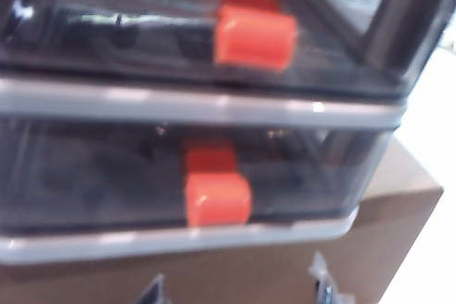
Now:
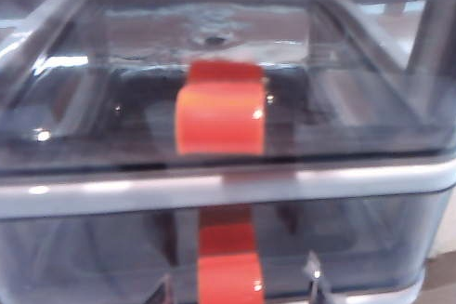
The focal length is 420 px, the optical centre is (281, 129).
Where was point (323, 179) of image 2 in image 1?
[306, 109]
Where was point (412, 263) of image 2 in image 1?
[354, 195]
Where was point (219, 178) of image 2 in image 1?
[225, 98]
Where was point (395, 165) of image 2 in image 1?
[360, 105]
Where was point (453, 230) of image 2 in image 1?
[377, 179]
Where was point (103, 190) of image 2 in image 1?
[120, 96]
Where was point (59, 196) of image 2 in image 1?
[77, 97]
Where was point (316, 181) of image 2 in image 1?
[300, 111]
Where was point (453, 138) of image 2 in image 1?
[402, 89]
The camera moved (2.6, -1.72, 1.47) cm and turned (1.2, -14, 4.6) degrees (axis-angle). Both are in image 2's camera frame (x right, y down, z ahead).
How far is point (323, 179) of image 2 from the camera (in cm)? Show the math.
In image 1: (306, 109)
Lens distortion: small
Corrected for the turn = (306, 109) rotated by (-1.2, 14, -4.6) degrees = (411, 111)
Shift in x = 411 − 323 = 88 px
Pixels from centre = 411 − 281 = 130 px
Depth = (focal length × move right − pixels from centre × move ahead) / shift = (420 × 2.6 − 130 × 1.47) / 88 = (1092 − 191.1) / 88 = 900.9 / 88 = 10.2 cm
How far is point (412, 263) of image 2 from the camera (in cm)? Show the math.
In image 1: (354, 195)
Lens distortion: small
Corrected for the turn = (354, 195) rotated by (-1.2, 14, -4.6) degrees = (473, 199)
Shift in y = 199 − 263 = -64 px
Pixels from centre = 199 − 129 = 70 px
Depth = (focal length × move down − pixels from centre × move ahead) / shift = (420 × (-1.72) − 70 × 1.47) / (-64) = (-722.4 − 102.9) / (-64) = -825.3 / (-64) = 12.9 cm
